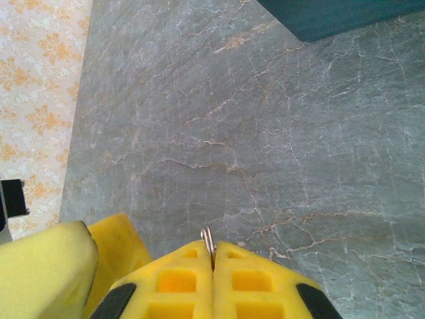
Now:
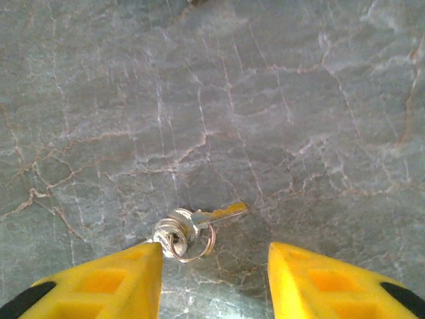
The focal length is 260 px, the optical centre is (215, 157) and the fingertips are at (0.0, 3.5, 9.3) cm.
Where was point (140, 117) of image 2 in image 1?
[398, 201]
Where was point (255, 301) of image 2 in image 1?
out of view
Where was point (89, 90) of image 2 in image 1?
[331, 166]
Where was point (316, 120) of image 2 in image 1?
out of view
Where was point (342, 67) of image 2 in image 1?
out of view
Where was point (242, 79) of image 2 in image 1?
out of view
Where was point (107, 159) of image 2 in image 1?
[355, 238]
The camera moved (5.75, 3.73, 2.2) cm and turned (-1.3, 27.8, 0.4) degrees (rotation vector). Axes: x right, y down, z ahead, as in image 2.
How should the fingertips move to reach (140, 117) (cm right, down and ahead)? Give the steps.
Match in image 1: (398, 201)
Lens distortion: small
With the camera's turn undone = (398, 201) rotated by (1.3, -27.8, -0.4) degrees = (248, 187)
Disparity in x = 248 − 140 = 108 px
Pixels from centre = 248 − 215 = 33 px
Depth = (focal length × move right − pixels from centre × move ahead) ÷ disparity = (260 × 5.75 − 33 × 2.2) ÷ 108 = (1495 − 72.6) ÷ 108 = 1422.4 ÷ 108 = 13.2 cm
Right of the camera = (x − centre x) × depth ÷ focal length = (140 − 215) × 13.2 ÷ 260 = -3.8 cm
Down from the camera = (y − centre y) × depth ÷ focal length = (117 − 157) × 13.2 ÷ 260 = -2.0 cm
From the fingertips = (right, down, depth) − fingertips = (-3.8, -2.0, 13.2) − (0.0, 3.5, 9.3) = (-3.8, -5.5, 3.9) cm
Would closing now pinch that exact spot? no
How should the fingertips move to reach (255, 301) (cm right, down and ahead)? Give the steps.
Match in image 1: out of view, so can't triangulate
Depth ≈ 10.6 cm
Right of the camera = (x − centre x) × depth ÷ focal length = (255 − 215) × 10.6 ÷ 260 = 1.6 cm
Down from the camera = (y − centre y) × depth ÷ focal length = (301 − 157) × 10.6 ÷ 260 = 5.9 cm
From the fingertips = (right, down, depth) − fingertips = (1.6, 5.9, 10.6) − (0.0, 3.5, 9.3) = (1.6, 2.4, 1.3) cm
Would closing now pinch that exact spot? no
